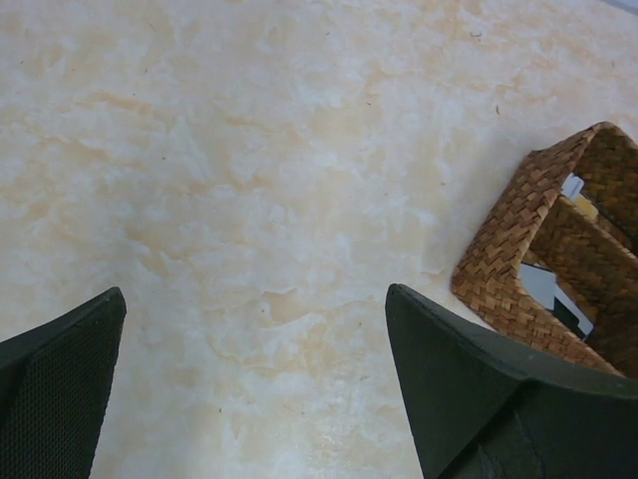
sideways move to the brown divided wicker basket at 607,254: right 29.9 centimeters
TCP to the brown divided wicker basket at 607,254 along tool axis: 14.5 centimeters
